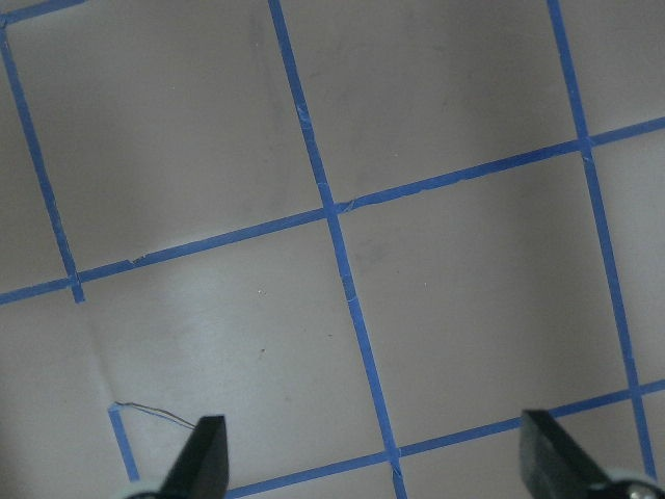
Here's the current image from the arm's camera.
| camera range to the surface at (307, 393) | 45.9 cm |
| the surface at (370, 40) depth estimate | 42.7 cm |
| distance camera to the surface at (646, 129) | 43.5 cm |
